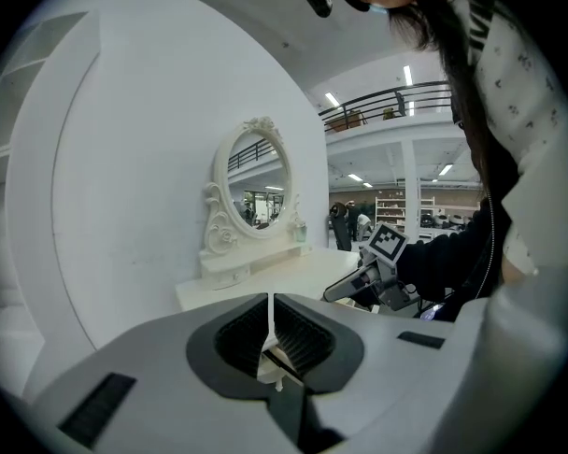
Query: Which is closer: the spot at [196, 275], the spot at [192, 305]?
Result: the spot at [192, 305]
Query: The spot at [308, 102] or the spot at [373, 141], which one's closer?
Result: the spot at [308, 102]
Query: For this image, determine the depth of the spot at [265, 289]. Spell it out.
Result: fifty-one centimetres
Query: which is deeper the spot at [386, 153] or the spot at [302, 168]
Result: the spot at [386, 153]
Query: Give the 3D distance separating the spot at [265, 289] and the spot at [308, 102]. Spell it out.
Result: one hundred sixty centimetres
